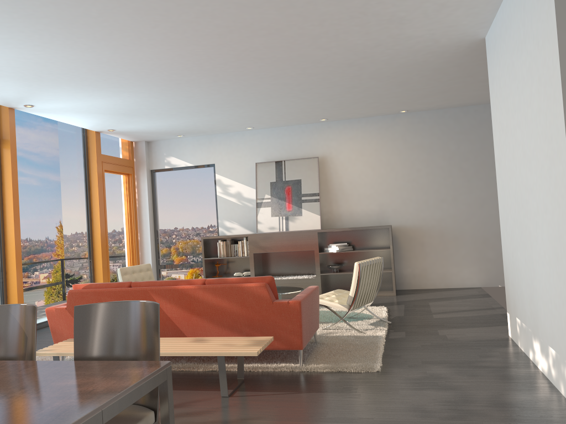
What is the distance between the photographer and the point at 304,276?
8.47 meters

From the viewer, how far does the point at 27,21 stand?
4116mm

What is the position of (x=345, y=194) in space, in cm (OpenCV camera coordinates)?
(114, -24, 900)

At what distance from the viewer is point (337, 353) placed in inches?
186

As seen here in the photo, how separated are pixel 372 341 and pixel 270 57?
3.23 meters

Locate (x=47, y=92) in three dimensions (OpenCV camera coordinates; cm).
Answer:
(-295, -145, 614)

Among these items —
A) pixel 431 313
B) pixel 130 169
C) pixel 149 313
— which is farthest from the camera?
pixel 130 169

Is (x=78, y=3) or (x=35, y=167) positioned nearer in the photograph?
(x=78, y=3)

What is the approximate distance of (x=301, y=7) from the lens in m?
4.18

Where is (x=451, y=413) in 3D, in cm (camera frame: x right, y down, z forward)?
(111, 135, 322)

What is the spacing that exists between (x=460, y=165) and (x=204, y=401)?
6447mm

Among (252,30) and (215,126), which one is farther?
(215,126)

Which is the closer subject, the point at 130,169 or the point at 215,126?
the point at 215,126

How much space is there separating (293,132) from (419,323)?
459 cm

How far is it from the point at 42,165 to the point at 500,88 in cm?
647

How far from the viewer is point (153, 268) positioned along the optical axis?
9.82 meters

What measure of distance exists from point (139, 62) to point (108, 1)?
1.44 meters

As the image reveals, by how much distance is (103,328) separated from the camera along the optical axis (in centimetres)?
253

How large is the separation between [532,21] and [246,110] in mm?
4925

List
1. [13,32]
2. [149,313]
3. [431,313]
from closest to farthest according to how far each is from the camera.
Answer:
1. [149,313]
2. [13,32]
3. [431,313]

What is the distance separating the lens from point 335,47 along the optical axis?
17.0 feet

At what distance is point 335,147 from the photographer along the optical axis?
9.06 m

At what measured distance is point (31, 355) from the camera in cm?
257
